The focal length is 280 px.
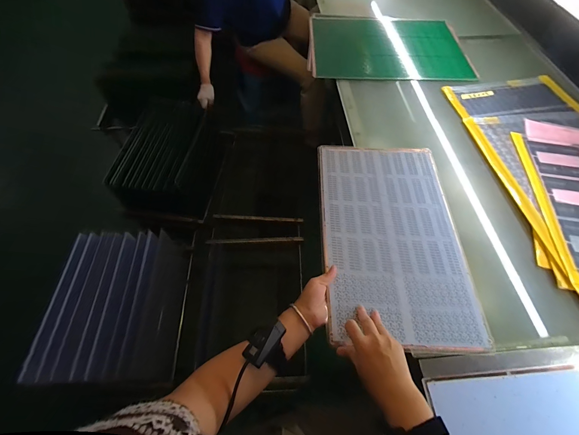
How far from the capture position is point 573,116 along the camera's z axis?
32.35 inches

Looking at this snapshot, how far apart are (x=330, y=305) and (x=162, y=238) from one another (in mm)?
689

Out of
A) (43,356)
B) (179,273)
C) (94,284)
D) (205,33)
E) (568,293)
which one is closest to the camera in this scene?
(568,293)

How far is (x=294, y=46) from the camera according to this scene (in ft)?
4.98

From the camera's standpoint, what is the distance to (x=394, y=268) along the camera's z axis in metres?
0.58

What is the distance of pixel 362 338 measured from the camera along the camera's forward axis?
17.12 inches

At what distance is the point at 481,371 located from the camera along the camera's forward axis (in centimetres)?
49.3

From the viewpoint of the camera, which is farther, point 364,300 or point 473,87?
point 473,87

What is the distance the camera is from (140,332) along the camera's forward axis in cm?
80.6

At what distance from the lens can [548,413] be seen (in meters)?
0.47

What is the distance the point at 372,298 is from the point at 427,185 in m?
0.34

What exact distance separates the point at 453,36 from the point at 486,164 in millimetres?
613

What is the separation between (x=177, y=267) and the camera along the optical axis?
107.7 centimetres

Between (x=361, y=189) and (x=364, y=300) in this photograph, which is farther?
(x=361, y=189)

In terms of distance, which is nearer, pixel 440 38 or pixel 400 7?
pixel 440 38

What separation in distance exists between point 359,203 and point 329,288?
23.0 cm

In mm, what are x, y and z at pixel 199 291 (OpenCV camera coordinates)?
(-334, 277, 1040)

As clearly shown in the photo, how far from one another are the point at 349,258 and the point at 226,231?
0.74 m

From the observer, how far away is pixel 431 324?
0.53m

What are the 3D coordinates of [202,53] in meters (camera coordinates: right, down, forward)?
(-0.390, -0.730, 1.243)

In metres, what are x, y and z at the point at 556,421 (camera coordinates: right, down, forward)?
(0.444, 0.340, 0.463)

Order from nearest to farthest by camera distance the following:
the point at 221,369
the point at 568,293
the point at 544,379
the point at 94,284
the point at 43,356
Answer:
the point at 221,369 → the point at 544,379 → the point at 568,293 → the point at 43,356 → the point at 94,284

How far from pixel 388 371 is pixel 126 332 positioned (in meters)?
0.72
